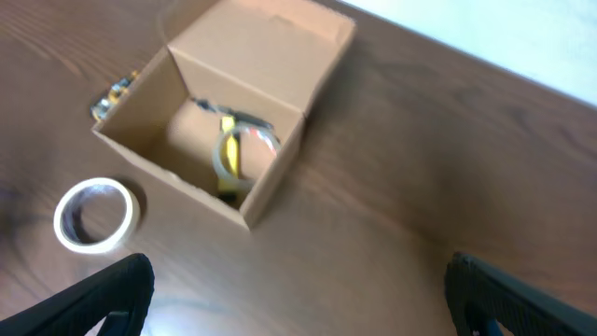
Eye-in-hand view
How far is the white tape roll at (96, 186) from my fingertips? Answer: About 15.3 inches.
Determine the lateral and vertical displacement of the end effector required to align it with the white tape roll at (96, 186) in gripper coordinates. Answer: Left: 10.2 inches, then down: 4.4 inches.
